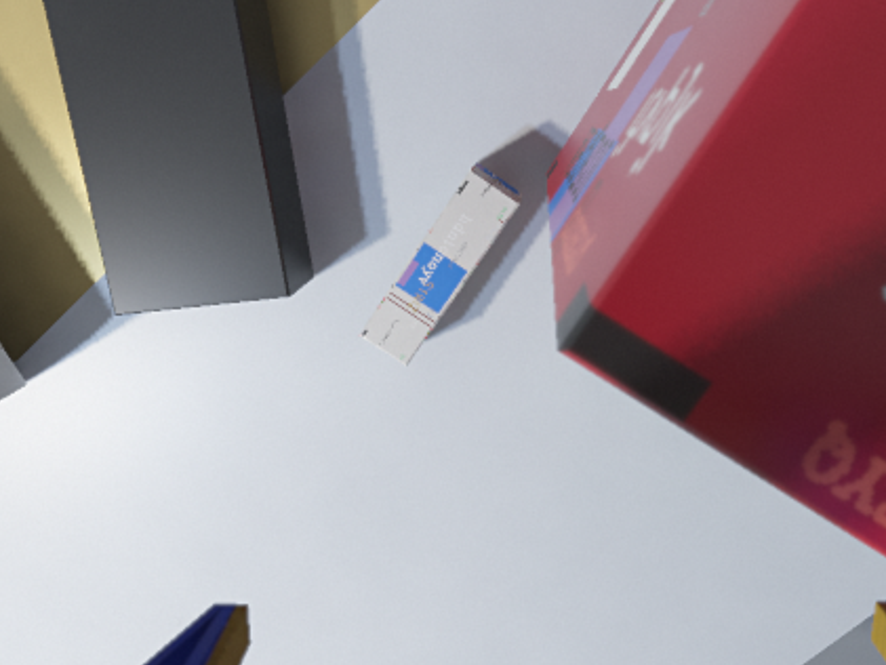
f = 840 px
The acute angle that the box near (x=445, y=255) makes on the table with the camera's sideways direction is 57°.
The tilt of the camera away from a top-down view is 17°.
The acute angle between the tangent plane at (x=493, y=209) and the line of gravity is 90°.
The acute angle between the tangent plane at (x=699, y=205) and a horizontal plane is 0°.
